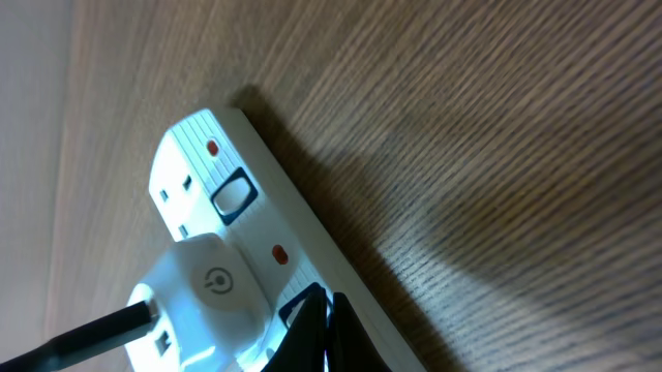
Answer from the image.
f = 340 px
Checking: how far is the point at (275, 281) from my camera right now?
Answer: 0.122 m.
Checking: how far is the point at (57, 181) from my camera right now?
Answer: 0.387 m.
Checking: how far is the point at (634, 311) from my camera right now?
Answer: 0.077 m.
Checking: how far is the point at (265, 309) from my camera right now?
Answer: 0.114 m.
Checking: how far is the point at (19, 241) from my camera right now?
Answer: 0.440 m.
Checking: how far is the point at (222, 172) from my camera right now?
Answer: 0.137 m.
